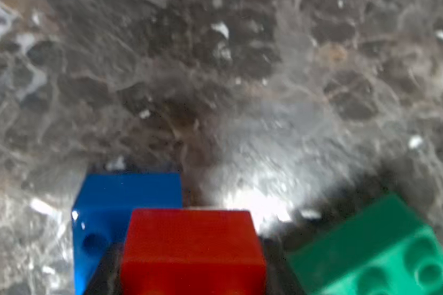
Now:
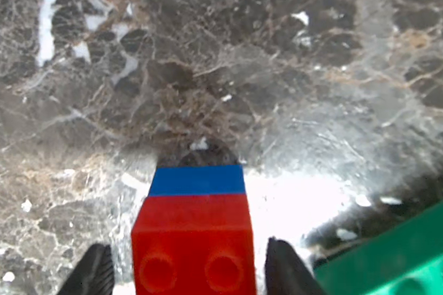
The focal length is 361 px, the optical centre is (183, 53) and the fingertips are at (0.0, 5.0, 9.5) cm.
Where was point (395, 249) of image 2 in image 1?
[314, 263]
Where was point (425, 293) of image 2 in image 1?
out of view
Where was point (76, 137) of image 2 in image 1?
out of view
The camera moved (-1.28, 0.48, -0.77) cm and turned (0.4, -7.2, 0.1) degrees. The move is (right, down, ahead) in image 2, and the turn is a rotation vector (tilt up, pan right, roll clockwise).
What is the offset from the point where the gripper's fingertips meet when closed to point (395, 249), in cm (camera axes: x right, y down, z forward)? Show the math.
In image 1: (314, 263)
Lens distortion: small
Corrected for the turn = (314, 263) rotated by (-0.4, 7.2, -0.1) degrees = (369, 278)
Disparity in y = 278 - 249 = 29 px
Pixels from centre = 278 - 53 = 225 px
Depth = (focal length × move down - pixels from centre × move ahead) / disparity = (361 × 0.48 - 225 × (-0.77)) / 29 = (173.28 - (-173.25)) / 29 = 346.53 / 29 = 11.9 cm
Right of the camera ≈ 7.0 cm
Down from the camera ≈ 6.1 cm
From the fingertips = (right, down, depth) - fingertips = (7.0, 6.1, 11.9) - (0.0, 5.0, 9.5) = (7.0, 1.1, 2.4) cm
If I closed now, would that point be between the fingertips? no
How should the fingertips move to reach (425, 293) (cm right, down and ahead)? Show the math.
In image 1: out of view, so can't triangulate
Depth by eye ≈ 10.9 cm
Right of the camera ≈ 7.4 cm
Down from the camera ≈ 6.8 cm
From the fingertips = (right, down, depth) - fingertips = (7.4, 6.8, 10.9) - (0.0, 5.0, 9.5) = (7.4, 1.8, 1.4) cm
If I closed now, would that point be between the fingertips? no
